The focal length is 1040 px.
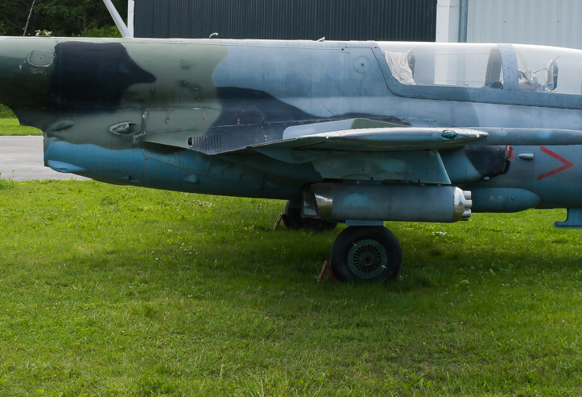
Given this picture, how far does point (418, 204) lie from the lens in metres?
8.66

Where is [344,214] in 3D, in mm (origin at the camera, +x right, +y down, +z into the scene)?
(447, 129, 8779)

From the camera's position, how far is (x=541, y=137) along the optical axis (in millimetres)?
8116

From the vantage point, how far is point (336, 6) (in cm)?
1845

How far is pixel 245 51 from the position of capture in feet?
30.3

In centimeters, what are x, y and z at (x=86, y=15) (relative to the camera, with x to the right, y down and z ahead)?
(-750, -670, 3768)

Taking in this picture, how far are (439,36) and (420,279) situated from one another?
7.48 m

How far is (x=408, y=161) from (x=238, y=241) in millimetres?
2844

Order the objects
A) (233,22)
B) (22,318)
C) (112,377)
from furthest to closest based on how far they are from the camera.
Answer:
(233,22) > (22,318) > (112,377)

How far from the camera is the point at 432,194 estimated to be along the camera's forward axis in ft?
28.5

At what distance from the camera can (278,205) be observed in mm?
13115

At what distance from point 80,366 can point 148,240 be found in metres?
4.30

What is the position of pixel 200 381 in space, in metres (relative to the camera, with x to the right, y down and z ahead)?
(-0.54, 1.09, 6.32)

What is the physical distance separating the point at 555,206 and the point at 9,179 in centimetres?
846

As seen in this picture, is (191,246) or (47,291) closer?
(47,291)

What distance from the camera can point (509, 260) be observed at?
10253 millimetres

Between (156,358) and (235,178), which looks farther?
(235,178)

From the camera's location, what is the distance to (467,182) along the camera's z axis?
9191 millimetres

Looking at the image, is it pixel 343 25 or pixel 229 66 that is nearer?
pixel 229 66

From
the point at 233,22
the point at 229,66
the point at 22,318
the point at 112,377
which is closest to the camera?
the point at 112,377

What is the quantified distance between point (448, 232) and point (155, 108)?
416cm

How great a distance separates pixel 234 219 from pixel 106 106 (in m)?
3.38

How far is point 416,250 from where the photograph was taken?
10.7 meters
